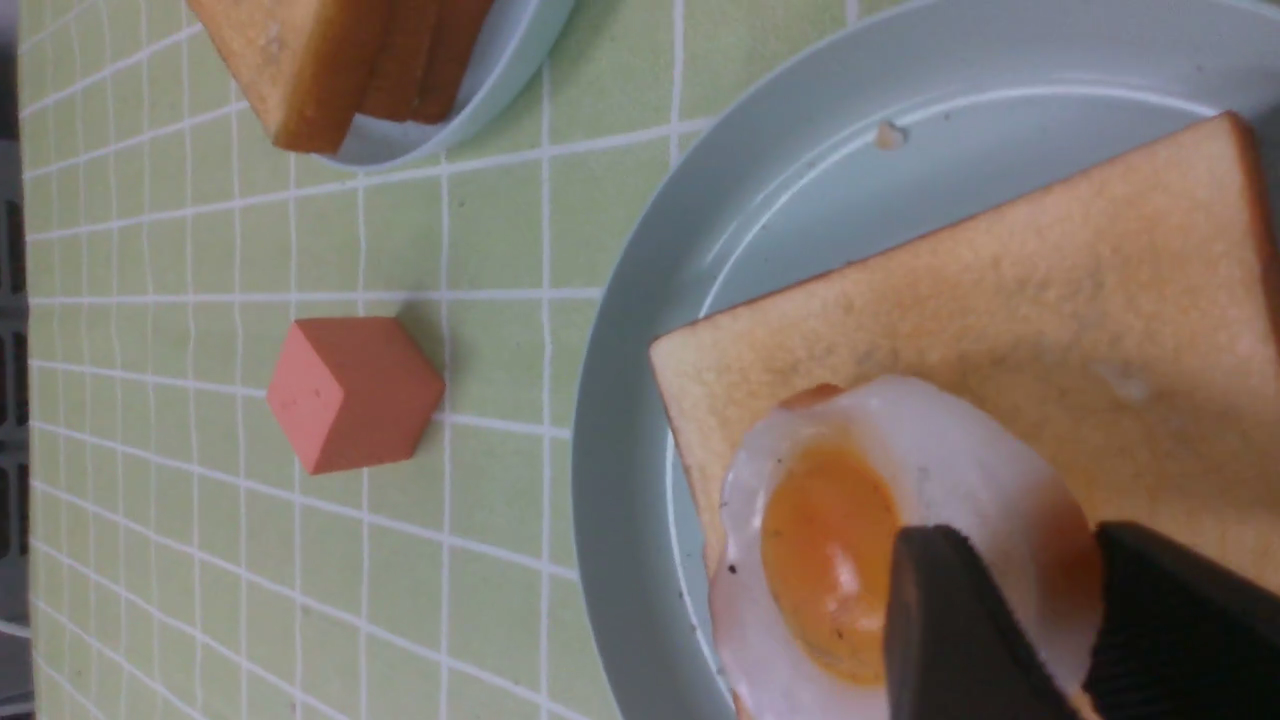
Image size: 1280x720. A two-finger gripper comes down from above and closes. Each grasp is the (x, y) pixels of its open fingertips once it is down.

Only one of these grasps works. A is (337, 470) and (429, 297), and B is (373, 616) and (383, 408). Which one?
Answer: A

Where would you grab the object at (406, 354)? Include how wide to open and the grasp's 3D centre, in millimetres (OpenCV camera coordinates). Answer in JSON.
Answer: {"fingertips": [[364, 262], [403, 519]], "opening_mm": 87, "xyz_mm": [-91, 4, 299]}

